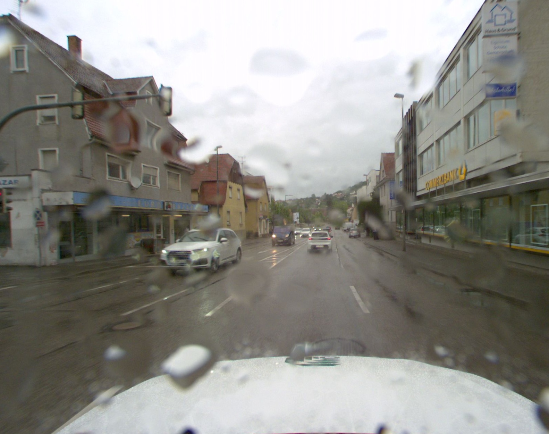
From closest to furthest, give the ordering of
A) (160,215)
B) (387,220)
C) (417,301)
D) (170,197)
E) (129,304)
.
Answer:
(417,301)
(129,304)
(160,215)
(170,197)
(387,220)

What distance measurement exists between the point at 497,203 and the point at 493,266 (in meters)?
4.37

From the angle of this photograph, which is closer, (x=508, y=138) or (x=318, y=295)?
(x=318, y=295)

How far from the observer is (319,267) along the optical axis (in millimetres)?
13773

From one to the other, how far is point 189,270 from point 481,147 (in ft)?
43.1

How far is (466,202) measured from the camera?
15.5 metres

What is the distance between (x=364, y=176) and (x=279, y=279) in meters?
47.1

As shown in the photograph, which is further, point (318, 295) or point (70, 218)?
point (70, 218)

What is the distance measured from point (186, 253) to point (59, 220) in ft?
26.6

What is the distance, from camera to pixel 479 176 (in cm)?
1405

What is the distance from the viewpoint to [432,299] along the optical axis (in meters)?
7.07

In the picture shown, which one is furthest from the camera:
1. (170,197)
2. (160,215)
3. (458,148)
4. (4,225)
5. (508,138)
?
(170,197)

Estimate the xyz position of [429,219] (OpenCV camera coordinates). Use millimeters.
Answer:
(12294, 216, 25423)

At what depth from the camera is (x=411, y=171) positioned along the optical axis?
28298mm

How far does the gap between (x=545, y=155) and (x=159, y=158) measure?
23.5m

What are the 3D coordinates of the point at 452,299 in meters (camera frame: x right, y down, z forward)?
(3.91, 1.79, 6.96)

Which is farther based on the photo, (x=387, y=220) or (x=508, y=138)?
(x=387, y=220)

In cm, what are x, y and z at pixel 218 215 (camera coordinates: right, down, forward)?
(-616, -15, 3889)

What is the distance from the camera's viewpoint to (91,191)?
63.0 feet

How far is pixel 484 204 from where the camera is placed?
15685mm

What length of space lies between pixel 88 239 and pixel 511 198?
1998 cm

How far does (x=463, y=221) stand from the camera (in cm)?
1897

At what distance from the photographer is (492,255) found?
13502mm
